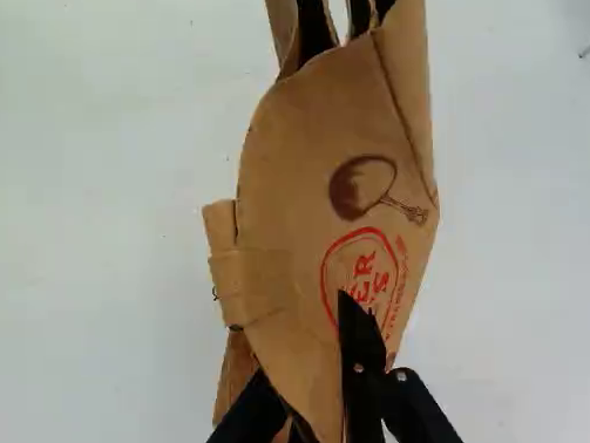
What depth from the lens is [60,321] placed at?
0.856 meters

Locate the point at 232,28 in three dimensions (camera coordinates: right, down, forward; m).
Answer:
(-0.220, -0.708, 1.162)

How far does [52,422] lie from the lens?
76.3 centimetres

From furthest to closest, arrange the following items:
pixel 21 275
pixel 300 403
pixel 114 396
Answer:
pixel 21 275 > pixel 114 396 > pixel 300 403

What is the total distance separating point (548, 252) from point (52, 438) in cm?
148.4

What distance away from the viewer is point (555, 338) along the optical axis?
651 mm

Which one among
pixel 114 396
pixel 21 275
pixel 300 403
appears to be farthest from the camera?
pixel 21 275

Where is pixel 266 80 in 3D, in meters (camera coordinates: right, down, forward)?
(-0.090, -0.489, 1.063)

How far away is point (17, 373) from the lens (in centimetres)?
82.0

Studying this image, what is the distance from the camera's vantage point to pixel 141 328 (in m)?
0.821

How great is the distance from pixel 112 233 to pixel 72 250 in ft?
0.408

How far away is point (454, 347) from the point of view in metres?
0.684

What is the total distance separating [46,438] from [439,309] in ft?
3.664

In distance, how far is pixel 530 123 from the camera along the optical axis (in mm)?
880

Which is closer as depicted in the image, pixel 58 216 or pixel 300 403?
pixel 300 403

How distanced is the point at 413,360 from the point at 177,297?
2.263 ft

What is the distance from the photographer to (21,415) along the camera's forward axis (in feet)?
2.554

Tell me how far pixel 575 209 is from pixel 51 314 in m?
1.605

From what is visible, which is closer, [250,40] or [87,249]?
[87,249]

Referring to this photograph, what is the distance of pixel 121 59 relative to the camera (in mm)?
1170

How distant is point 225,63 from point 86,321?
0.949 metres

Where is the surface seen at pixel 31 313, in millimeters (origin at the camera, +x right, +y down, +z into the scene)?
(-754, 269, 875)

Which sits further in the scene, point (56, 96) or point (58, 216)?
point (56, 96)
